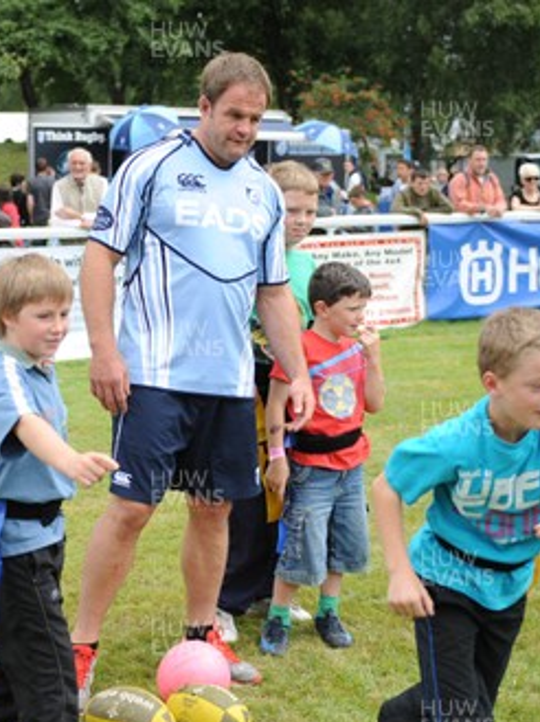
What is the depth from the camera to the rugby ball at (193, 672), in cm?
482.8
